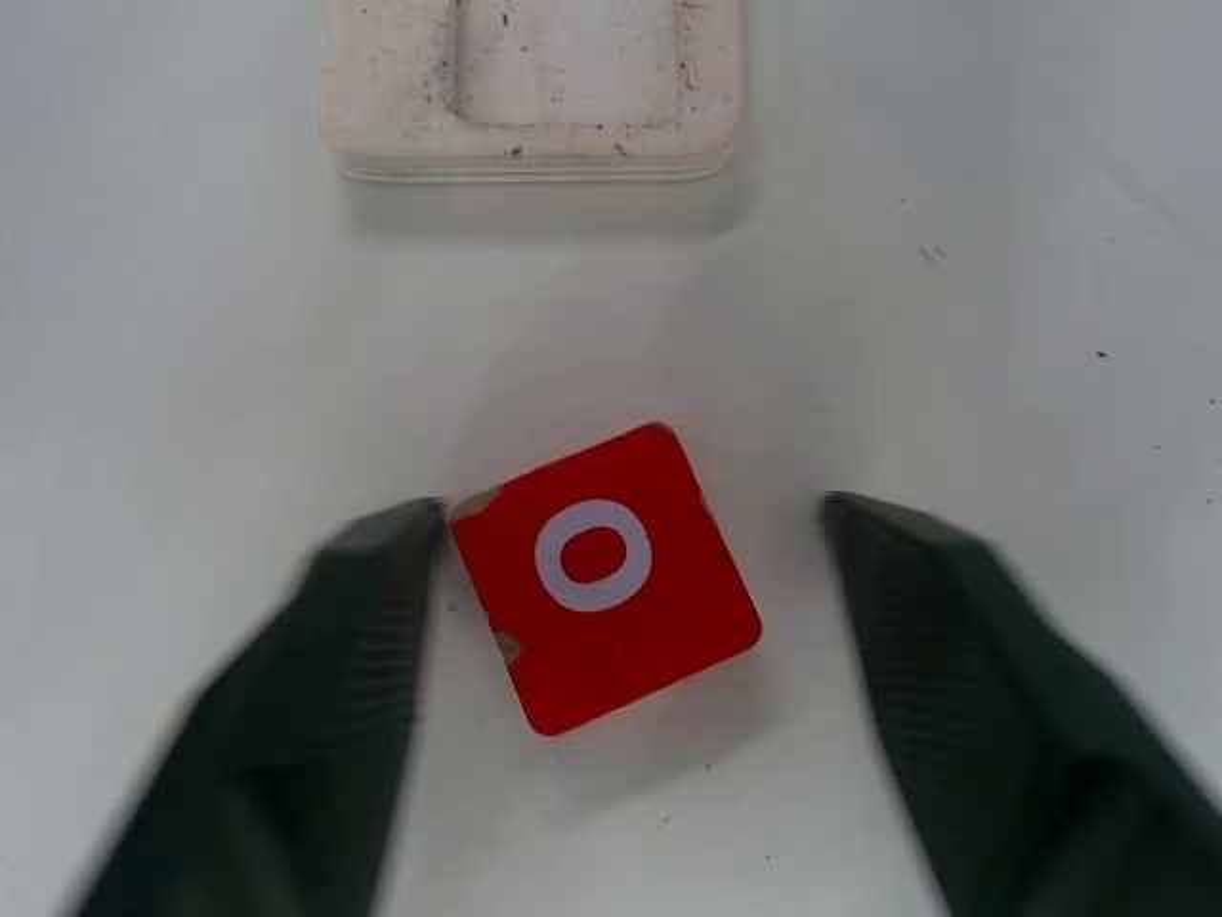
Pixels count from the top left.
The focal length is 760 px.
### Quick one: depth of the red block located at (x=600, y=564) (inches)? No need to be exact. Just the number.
4

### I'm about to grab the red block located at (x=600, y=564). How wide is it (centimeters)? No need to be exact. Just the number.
3

